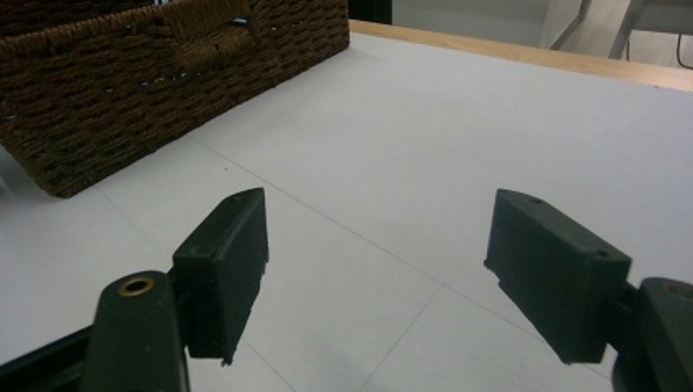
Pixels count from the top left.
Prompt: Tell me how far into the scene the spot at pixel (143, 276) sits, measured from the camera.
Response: Approx. 6.9 cm.

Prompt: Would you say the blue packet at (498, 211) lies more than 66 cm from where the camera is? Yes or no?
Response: This image doesn't seem to have a blue packet in it.

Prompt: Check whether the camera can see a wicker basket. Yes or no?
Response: Yes.

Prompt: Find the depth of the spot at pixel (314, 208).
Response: Approx. 25.5 cm.

